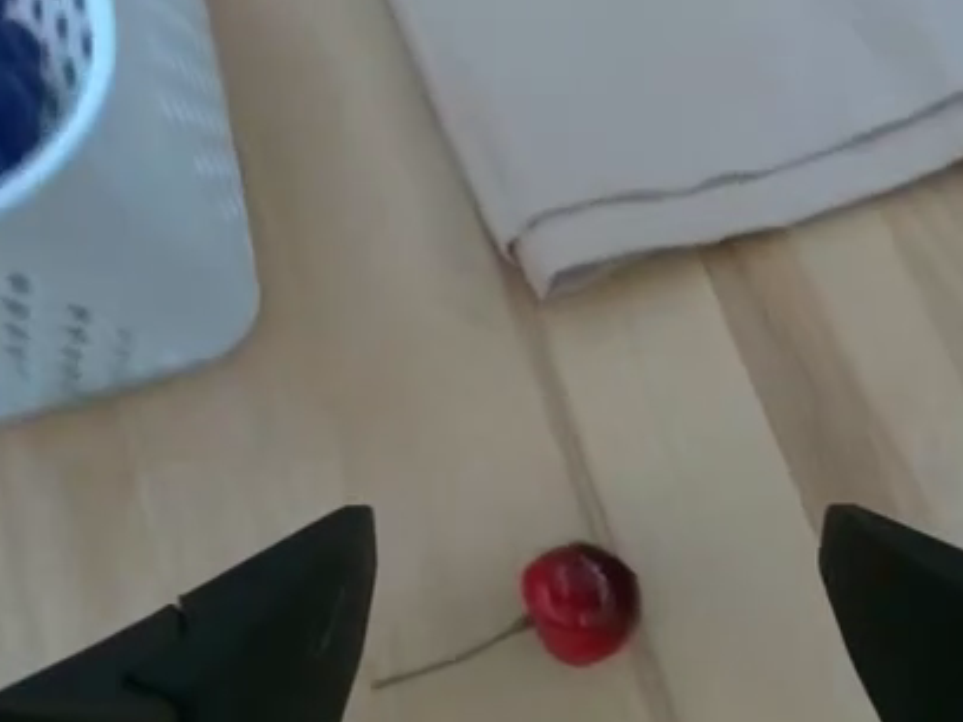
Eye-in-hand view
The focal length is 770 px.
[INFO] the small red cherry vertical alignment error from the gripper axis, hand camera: down by 1.2 inches
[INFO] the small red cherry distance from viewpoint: 5.9 inches
